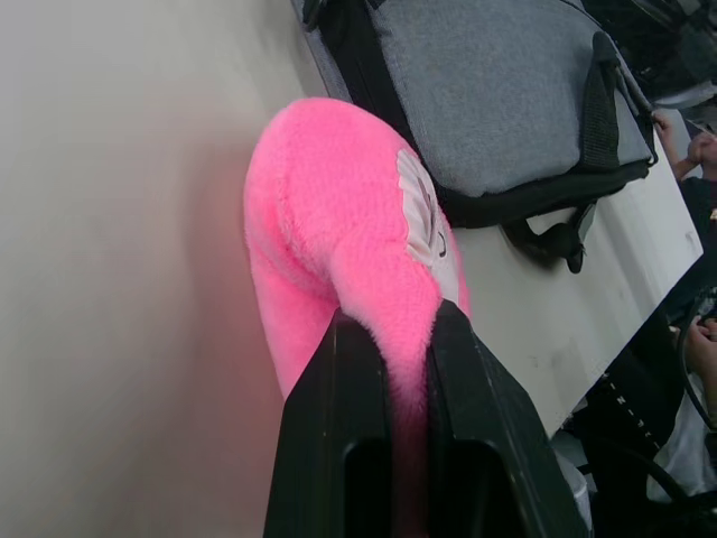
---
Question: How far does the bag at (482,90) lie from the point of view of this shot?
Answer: 6.8 in

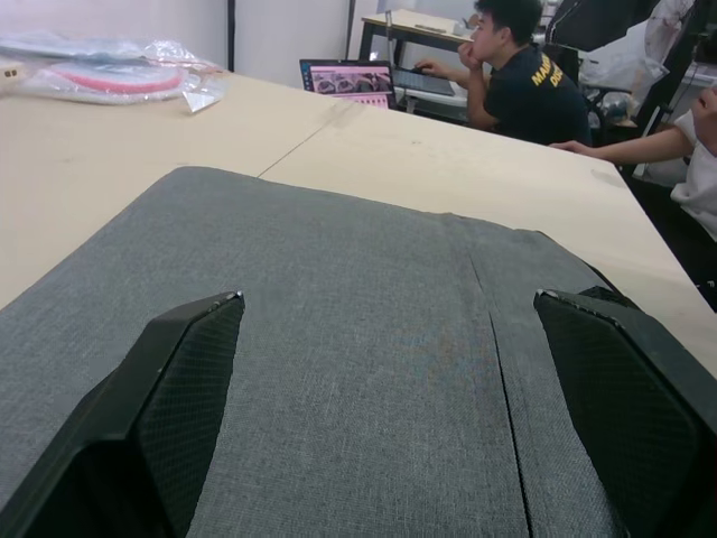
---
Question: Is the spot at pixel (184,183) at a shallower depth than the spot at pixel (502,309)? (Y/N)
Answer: N

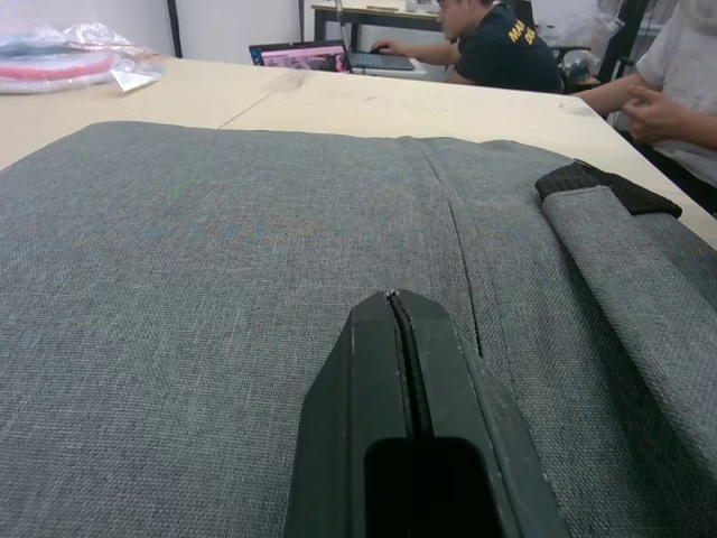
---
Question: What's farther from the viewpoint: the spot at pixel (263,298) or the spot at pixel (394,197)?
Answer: the spot at pixel (394,197)

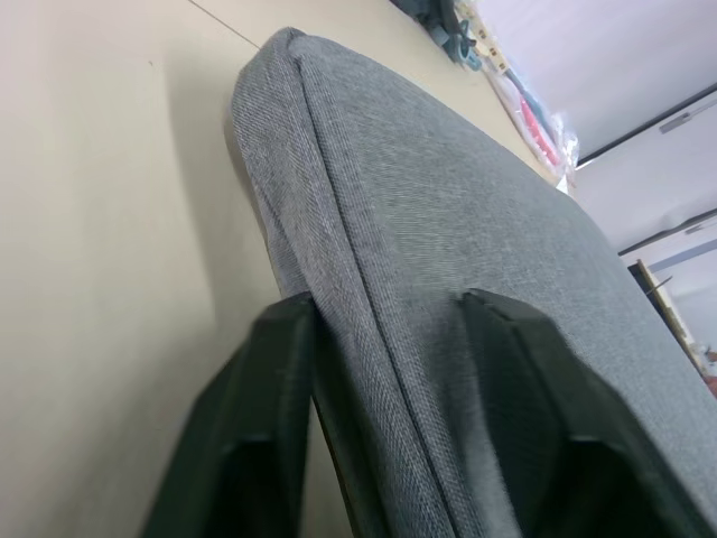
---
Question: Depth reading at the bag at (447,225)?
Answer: 4.8 in

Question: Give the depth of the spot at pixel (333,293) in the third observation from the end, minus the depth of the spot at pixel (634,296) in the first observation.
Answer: -5.0 in

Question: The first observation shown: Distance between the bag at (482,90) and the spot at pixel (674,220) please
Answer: 17.6 in

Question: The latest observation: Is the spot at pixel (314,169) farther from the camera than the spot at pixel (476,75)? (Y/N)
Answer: N

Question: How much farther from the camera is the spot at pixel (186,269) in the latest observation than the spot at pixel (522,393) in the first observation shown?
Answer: 1.4 in

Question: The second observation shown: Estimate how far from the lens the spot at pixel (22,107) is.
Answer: 19.0 in

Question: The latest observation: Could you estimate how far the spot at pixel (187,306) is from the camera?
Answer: 3.7 in

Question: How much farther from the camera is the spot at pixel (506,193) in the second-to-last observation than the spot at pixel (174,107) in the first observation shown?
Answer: 1.9 in

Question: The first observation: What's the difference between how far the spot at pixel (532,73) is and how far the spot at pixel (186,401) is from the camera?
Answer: 3.6 in

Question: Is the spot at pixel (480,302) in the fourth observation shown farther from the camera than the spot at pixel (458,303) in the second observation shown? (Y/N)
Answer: N

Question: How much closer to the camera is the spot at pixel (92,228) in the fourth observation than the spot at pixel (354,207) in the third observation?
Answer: 2.8 in

